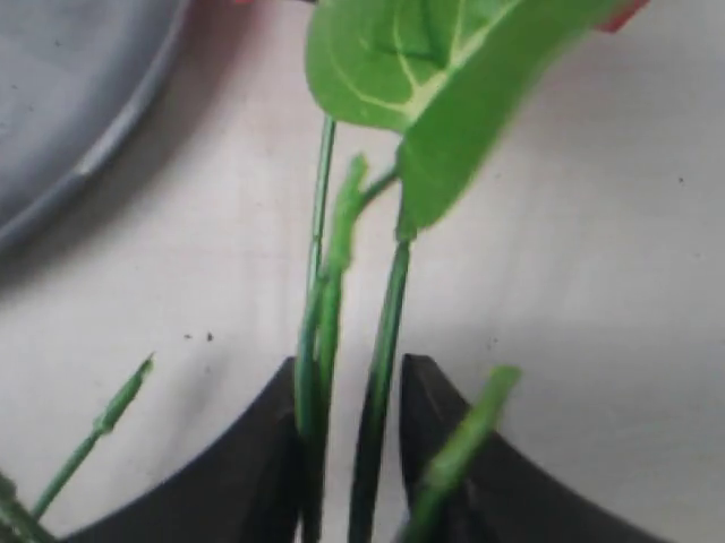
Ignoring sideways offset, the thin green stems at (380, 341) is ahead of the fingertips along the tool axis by 3.7 centimetres.
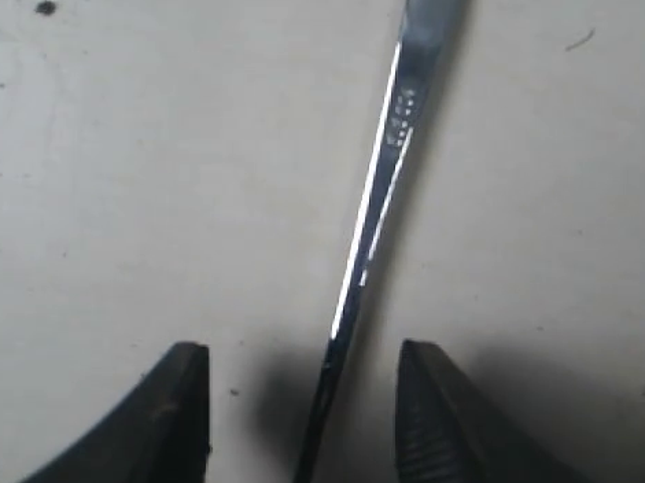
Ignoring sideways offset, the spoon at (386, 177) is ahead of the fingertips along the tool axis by 3.2 centimetres.
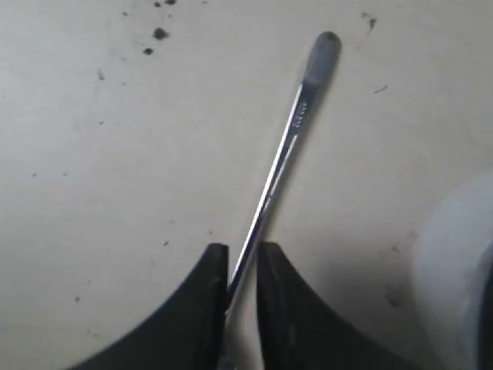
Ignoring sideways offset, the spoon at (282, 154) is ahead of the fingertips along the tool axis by 6.6 centimetres.
